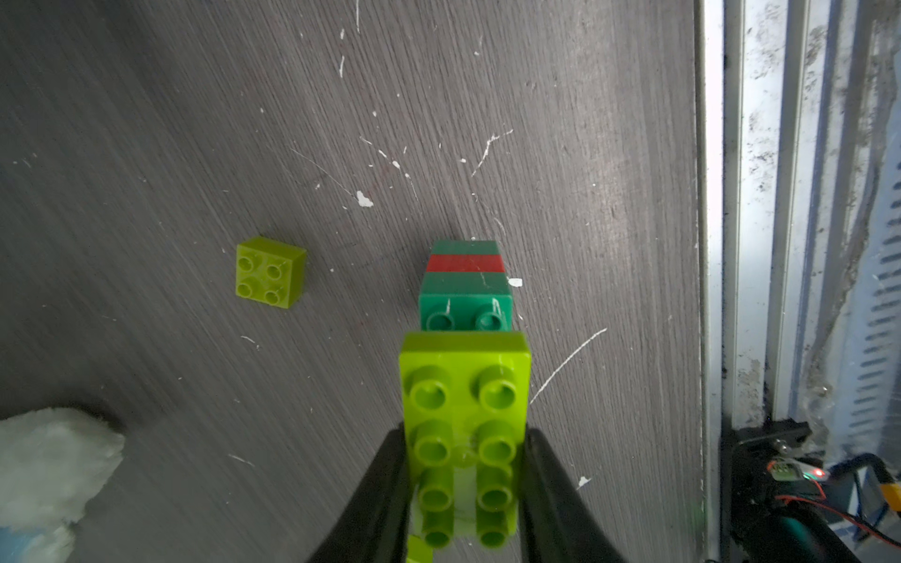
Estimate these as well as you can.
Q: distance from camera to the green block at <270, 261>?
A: ~18.3 cm
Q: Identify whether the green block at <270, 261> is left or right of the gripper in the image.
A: left
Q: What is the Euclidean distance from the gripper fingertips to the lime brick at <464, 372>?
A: ~4.2 cm
